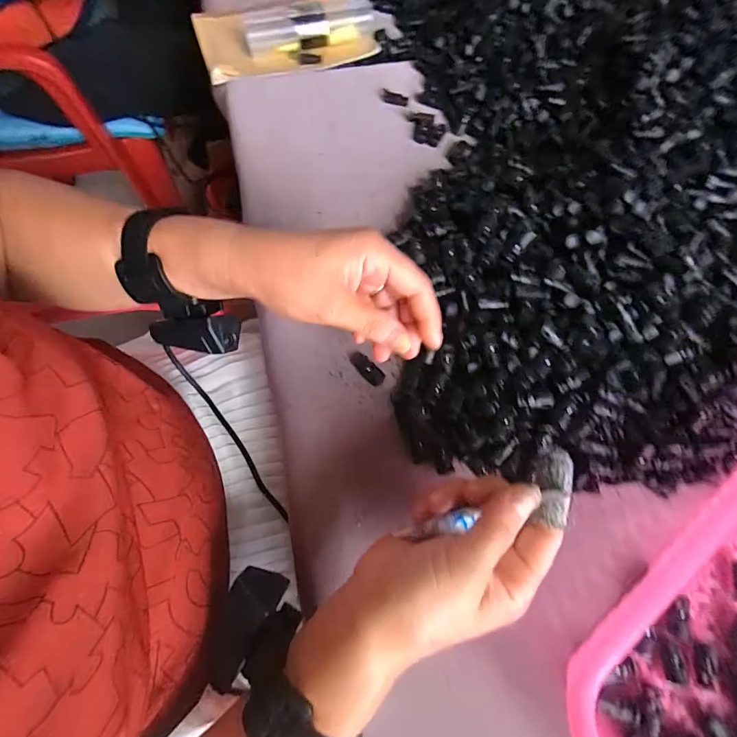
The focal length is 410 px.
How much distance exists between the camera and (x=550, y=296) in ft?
1.07

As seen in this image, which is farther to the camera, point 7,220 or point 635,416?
point 635,416

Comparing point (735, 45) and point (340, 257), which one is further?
point (735, 45)

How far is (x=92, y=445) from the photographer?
20.4 centimetres

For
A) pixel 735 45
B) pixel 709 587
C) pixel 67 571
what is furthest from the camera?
pixel 735 45

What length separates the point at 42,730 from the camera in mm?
144

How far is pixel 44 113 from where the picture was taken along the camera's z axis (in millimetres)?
703

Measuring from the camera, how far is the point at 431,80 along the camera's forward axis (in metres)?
0.47

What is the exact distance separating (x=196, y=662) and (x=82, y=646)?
0.13 m

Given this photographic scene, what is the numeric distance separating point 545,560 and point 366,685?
0.12 m

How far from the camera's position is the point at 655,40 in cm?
39.2

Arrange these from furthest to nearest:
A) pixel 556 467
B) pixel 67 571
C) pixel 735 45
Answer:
pixel 735 45 → pixel 556 467 → pixel 67 571

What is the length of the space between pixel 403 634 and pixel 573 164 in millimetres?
418

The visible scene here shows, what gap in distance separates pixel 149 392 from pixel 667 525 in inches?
15.60

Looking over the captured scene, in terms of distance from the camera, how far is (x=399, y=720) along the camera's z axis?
0.856 ft

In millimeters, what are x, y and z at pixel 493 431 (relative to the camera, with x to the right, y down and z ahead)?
(94, 47, 306)

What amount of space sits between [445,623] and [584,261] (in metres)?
0.28

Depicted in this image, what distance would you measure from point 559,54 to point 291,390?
0.46m

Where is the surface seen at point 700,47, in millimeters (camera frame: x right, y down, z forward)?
(308, -298, 375)

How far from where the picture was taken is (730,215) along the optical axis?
37.7 cm

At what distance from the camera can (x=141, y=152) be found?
0.74 metres

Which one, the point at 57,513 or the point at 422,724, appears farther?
the point at 422,724

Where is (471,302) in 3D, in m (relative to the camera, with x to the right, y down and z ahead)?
(0.085, -0.055, 0.335)
